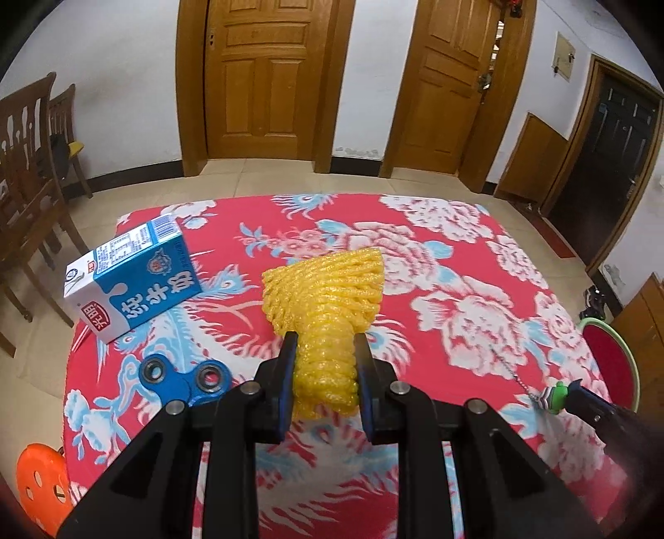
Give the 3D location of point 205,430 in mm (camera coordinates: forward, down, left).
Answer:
(60, 48, 38)

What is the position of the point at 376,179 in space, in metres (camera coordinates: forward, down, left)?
(1.661, -0.659, -0.329)

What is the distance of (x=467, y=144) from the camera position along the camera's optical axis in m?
1.807

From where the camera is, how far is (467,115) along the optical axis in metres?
1.597

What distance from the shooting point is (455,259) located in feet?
0.900

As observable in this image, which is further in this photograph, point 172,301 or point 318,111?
point 318,111

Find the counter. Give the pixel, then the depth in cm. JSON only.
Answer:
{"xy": [477, 249], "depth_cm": 29.7}

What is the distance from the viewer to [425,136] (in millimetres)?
1714

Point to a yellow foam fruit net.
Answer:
(328, 307)

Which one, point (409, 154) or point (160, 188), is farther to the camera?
point (409, 154)

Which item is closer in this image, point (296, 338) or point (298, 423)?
point (296, 338)

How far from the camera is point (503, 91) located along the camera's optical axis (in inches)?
48.09

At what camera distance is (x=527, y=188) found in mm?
1813

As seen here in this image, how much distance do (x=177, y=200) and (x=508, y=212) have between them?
2473 mm

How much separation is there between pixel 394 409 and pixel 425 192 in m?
1.816

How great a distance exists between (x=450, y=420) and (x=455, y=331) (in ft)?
0.524

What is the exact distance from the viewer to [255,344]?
17.7cm

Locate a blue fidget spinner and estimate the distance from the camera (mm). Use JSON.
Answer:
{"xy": [179, 375], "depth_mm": 141}

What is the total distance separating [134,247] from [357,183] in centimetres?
157.7

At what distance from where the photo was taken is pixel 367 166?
63.85 inches
